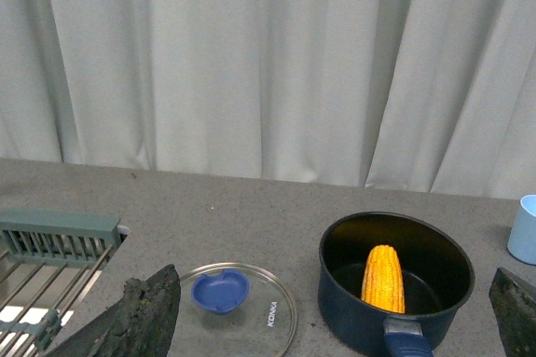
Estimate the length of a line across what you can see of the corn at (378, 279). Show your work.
Physical span ≈ 4.3 cm
Opposite edges: (364, 279), (402, 279)
Span in pixels = 402 - 364 = 38 px
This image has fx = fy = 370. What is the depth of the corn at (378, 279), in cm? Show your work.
Distance from the camera = focal length × physical span / span in pixels = 370 × 4.3 / 38 = 41.9 cm
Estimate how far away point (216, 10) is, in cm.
55.1
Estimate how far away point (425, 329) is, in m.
0.353
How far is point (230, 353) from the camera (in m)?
0.390
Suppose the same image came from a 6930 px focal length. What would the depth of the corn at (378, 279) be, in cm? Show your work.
Distance from the camera = focal length × physical span / span in pixels = 6930 × 4.3 / 38 = 784.2 cm
